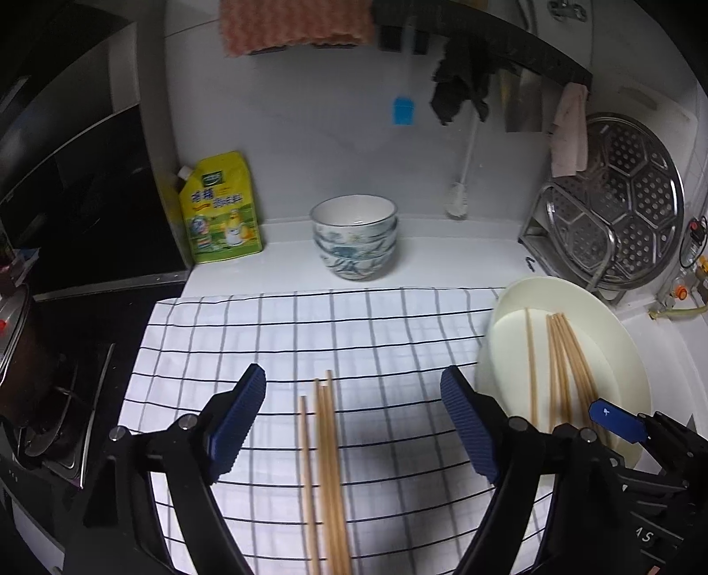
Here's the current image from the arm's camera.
The camera's distance to the spot at (289, 212) comes out to 44.6 cm.
The scene depth at the spot at (541, 240) is 49.0 cm.
Seen from the camera, the spot at (470, 438) lies at a depth of 7.9 cm.
The spot at (387, 144) has a depth from the camera of 37.8 cm.
